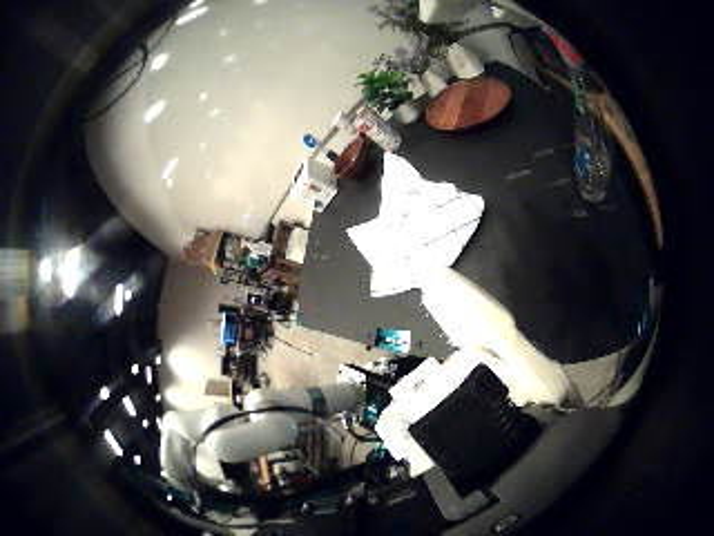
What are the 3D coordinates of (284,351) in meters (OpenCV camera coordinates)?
(-1.337, 1.644, 2.823)

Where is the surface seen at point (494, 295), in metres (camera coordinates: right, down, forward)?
(0.218, 0.050, 0.217)

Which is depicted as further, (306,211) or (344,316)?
(306,211)

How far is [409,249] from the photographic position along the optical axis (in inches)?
13.19

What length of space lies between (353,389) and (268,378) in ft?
13.67

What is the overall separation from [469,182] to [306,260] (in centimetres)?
76.5

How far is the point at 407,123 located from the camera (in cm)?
49.3

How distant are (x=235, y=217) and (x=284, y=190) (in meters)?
0.82

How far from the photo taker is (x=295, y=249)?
1.31 metres

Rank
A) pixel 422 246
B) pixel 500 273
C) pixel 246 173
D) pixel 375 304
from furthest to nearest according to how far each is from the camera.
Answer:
pixel 246 173
pixel 375 304
pixel 422 246
pixel 500 273

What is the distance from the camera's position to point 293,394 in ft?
1.14

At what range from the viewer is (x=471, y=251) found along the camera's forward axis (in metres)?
0.27

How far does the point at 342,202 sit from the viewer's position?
27.69 inches

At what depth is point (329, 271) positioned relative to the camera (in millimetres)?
643

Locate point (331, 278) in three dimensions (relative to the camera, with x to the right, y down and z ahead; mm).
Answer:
(-89, 50, 613)

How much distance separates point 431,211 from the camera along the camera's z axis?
294 millimetres

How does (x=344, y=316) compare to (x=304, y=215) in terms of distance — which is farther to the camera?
(x=304, y=215)

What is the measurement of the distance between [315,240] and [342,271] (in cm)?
33.5

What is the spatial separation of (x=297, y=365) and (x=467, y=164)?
2915 mm

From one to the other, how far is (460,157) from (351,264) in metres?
0.42

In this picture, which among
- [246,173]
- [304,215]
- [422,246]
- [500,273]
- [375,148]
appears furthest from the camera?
[304,215]

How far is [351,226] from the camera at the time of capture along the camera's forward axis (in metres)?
0.59
